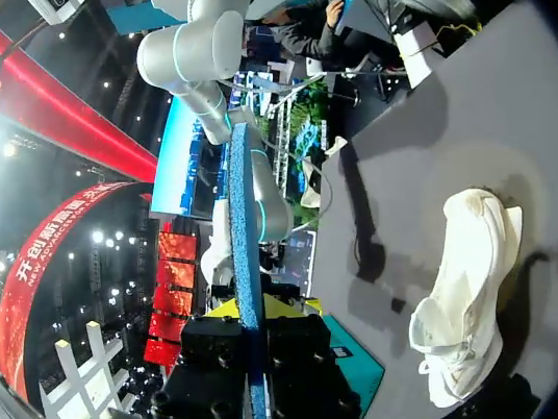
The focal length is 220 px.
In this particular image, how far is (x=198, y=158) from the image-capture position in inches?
89.73

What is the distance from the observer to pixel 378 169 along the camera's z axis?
20.83 inches

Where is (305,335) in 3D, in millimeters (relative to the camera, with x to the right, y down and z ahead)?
(10, 46, 71)

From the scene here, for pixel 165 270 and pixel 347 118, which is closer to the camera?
pixel 347 118

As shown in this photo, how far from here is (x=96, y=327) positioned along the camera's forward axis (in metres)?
2.950

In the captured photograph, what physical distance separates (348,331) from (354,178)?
46.8cm

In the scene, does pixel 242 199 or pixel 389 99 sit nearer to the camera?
pixel 242 199

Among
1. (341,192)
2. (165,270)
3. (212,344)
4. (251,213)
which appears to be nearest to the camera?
(212,344)

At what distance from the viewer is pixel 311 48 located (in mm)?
1062

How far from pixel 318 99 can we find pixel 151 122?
202.62 inches

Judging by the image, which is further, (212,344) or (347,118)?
(347,118)

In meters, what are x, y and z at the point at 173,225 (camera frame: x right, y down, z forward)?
(-3.055, 0.458, 5.874)

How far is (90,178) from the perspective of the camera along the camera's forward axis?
343.2cm

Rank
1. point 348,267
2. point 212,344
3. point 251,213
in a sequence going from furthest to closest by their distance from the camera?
1. point 348,267
2. point 251,213
3. point 212,344

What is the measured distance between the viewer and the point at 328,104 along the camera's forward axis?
252.9 cm

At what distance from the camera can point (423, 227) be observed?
34.8 cm

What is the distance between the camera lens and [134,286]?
5.151 meters

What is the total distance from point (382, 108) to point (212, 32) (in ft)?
6.159

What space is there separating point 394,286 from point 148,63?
2.081ft

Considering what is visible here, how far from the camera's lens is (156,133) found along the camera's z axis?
5592 mm

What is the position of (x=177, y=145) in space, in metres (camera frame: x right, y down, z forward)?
(-1.123, -0.725, 2.208)

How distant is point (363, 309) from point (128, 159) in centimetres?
522.5

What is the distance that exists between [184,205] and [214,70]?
2.115 meters
